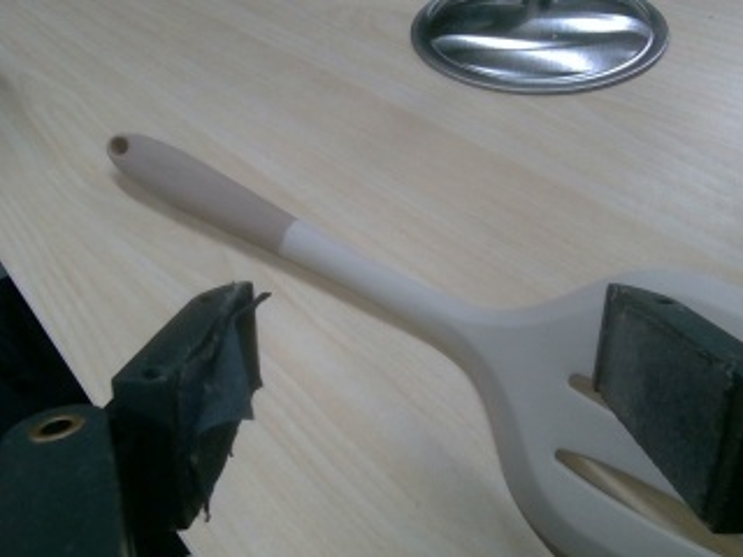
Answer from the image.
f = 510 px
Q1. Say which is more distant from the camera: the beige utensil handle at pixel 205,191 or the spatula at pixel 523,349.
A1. The beige utensil handle.

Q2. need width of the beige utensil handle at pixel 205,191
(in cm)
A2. 2.1 cm.

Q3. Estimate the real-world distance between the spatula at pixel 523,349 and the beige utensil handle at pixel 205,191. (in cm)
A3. 14.6 cm.

